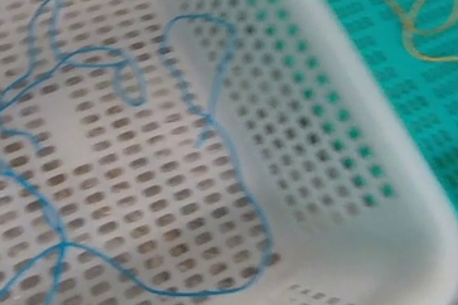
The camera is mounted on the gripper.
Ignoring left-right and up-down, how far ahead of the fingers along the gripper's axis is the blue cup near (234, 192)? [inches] I can't see the blue cup here.
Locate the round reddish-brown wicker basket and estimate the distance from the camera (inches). The camera can't see the round reddish-brown wicker basket from here.
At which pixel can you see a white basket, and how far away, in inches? (367, 226), 9.7 inches
